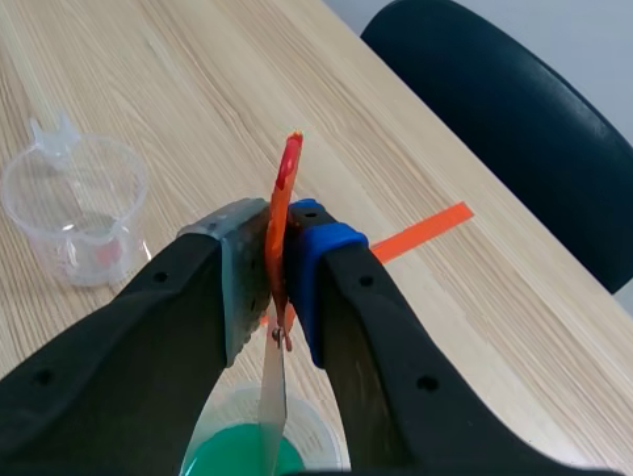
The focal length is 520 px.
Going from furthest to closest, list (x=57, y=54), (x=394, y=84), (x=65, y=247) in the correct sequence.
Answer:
(x=394, y=84)
(x=57, y=54)
(x=65, y=247)

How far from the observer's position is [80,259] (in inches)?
13.96

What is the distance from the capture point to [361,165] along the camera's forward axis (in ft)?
1.73

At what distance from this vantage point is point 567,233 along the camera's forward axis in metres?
0.54

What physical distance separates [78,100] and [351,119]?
0.28 meters

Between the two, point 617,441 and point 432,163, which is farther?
point 432,163

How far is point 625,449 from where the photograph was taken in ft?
1.35

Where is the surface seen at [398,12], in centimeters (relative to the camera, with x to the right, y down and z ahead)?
(10.4, -28.5, 63.1)

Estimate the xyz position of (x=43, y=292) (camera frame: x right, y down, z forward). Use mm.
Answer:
(-206, 41, 393)

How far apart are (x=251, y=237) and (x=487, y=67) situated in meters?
0.55

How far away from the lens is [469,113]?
23.55 inches

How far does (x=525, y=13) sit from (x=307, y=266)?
987 mm

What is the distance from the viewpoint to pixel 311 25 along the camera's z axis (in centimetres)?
64.8

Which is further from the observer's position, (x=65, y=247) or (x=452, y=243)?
(x=452, y=243)

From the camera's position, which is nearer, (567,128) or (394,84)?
(567,128)

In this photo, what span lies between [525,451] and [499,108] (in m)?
0.58

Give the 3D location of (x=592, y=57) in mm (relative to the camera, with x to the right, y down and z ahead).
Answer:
(548, -358, 980)

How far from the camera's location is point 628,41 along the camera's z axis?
3.115ft

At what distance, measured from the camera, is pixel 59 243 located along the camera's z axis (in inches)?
13.09

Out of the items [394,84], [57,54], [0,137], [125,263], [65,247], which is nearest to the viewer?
[65,247]

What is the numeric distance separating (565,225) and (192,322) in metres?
0.53

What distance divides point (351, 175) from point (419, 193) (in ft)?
0.24

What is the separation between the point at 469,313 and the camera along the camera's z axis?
0.45 metres
